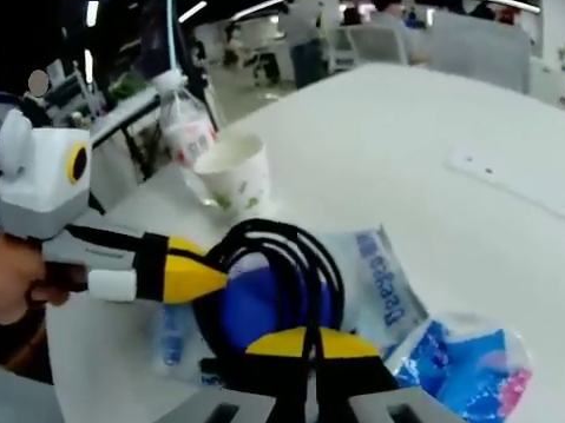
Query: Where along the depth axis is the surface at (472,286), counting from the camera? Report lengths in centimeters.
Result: 15.2 cm
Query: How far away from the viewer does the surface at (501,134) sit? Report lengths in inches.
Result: 11.5 in
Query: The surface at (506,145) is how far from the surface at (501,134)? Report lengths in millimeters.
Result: 42 mm
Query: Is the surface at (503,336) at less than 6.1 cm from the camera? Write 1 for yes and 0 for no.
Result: 0
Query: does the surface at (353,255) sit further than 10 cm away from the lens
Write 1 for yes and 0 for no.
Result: 1
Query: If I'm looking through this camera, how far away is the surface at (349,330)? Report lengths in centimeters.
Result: 15.4 cm
